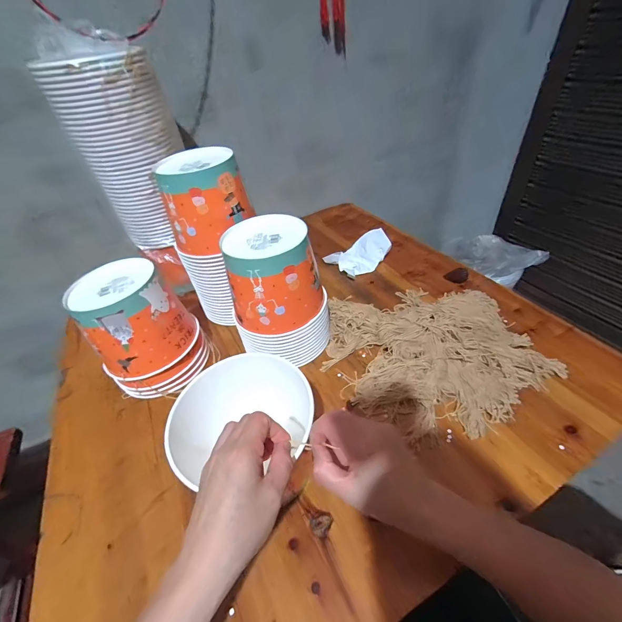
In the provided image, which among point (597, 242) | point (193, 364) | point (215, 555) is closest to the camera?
point (215, 555)

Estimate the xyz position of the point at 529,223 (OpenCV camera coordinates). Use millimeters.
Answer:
(1008, -404, 1418)

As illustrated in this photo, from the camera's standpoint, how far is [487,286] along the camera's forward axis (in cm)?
65.4

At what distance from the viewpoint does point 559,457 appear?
39.6 cm

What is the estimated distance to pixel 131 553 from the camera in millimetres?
380

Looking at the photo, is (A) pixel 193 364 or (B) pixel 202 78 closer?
(A) pixel 193 364

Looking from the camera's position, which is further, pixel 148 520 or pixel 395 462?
pixel 148 520

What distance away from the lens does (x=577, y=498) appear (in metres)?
0.908

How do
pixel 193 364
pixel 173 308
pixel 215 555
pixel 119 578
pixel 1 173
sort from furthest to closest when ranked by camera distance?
pixel 1 173 → pixel 193 364 → pixel 173 308 → pixel 119 578 → pixel 215 555

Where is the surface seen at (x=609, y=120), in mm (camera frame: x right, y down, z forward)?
(1076, -688, 1108)

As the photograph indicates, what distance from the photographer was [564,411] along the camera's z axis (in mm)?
438

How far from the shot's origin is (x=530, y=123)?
50.46 inches

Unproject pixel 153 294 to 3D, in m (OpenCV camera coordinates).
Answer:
(-0.235, -0.025, 0.461)

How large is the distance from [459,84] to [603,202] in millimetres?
742

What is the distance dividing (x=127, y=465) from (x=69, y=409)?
6.87 inches

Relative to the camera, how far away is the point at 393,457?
11.15 inches

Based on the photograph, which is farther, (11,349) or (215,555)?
(11,349)

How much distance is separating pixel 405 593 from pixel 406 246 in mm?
676

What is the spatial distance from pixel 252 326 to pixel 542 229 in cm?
149.8

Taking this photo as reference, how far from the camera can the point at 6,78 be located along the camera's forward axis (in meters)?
0.603

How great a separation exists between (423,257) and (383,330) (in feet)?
1.052

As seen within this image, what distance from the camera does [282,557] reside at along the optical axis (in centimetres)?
35.3

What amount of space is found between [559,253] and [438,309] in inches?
48.07
